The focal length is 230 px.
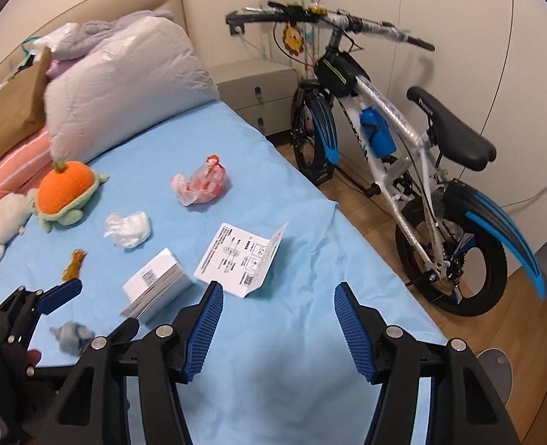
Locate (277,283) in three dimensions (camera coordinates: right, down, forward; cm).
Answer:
(0.4, 7.2, 27.3)

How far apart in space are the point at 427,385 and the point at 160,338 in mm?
275

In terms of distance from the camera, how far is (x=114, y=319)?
0.243 meters

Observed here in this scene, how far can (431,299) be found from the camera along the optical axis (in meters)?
0.658

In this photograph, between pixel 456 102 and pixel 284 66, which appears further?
pixel 284 66

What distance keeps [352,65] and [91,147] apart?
0.747 meters

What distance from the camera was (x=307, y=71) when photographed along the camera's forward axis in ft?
3.122

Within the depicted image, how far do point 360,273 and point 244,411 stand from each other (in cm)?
21.3

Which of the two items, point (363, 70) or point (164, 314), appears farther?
point (363, 70)

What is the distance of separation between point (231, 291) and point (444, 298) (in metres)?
0.728

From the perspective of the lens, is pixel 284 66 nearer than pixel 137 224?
No

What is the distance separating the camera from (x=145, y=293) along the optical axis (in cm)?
20.3

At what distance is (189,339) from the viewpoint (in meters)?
0.073

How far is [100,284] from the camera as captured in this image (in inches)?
10.85

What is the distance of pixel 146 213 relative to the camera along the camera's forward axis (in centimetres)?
36.0

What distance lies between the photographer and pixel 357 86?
528 mm

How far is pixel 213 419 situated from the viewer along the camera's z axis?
173 mm

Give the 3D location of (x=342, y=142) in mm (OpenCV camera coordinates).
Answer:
(346, -403, 1090)

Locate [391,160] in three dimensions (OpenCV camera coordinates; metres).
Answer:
(0.358, -0.190, 0.630)

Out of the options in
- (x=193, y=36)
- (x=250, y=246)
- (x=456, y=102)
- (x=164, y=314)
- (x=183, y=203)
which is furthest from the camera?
(x=193, y=36)

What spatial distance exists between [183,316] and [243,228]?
0.796 ft

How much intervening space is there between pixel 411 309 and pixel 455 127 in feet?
1.207

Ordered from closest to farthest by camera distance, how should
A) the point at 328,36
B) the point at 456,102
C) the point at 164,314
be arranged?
the point at 164,314 → the point at 456,102 → the point at 328,36
